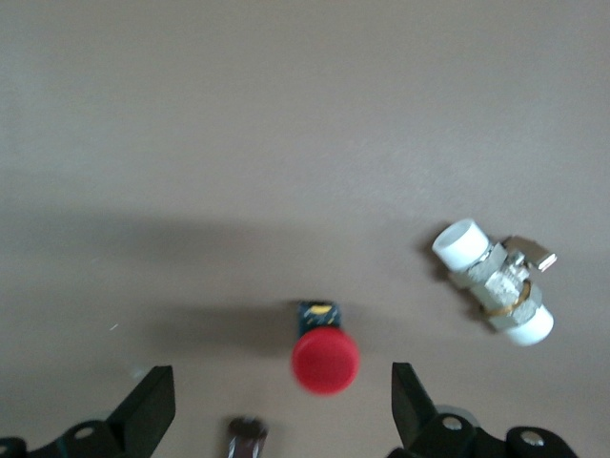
<question>Would tapping the fitting at (493, 282) from the left move it closer to the middle of the image?</question>
<answer>no</answer>
<question>Which direction, left or right in the image, do you nudge the fitting at (493, 282) to move it farther from the red button at (325, 361)?</question>
<answer>right</answer>
